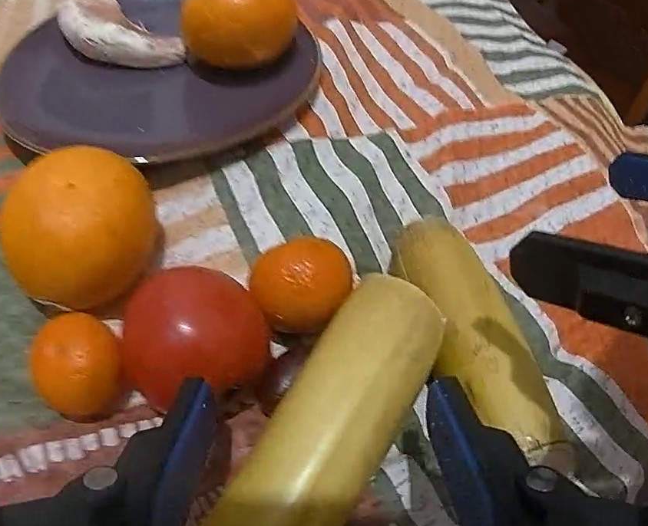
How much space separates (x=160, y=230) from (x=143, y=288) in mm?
61

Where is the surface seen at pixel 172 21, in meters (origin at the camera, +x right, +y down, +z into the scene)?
(-0.100, -0.160, 0.273)

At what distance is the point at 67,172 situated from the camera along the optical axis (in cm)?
15.0

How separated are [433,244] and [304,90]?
11.5 cm

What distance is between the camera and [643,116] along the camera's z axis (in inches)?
41.57

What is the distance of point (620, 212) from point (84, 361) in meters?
0.28

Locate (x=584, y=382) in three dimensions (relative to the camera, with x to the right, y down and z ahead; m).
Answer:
(0.106, 0.049, 0.167)

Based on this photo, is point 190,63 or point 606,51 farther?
point 606,51

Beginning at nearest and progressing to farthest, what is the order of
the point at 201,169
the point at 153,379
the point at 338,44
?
the point at 153,379, the point at 201,169, the point at 338,44

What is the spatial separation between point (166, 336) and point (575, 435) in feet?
0.49

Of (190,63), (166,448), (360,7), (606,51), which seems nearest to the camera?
(166,448)

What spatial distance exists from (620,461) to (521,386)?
63mm

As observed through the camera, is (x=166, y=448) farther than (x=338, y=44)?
No

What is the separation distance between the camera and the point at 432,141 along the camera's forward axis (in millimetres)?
255

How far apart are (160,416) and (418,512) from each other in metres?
0.09

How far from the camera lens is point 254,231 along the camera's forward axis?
0.20 meters

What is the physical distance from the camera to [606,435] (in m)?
0.15

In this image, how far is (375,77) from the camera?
11.30 inches

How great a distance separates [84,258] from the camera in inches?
5.73

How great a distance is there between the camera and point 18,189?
147 mm

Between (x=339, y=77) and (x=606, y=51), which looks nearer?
(x=339, y=77)

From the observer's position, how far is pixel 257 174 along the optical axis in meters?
0.21

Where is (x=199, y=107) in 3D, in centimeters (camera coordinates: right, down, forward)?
(-6.6, -8.3, 23.7)
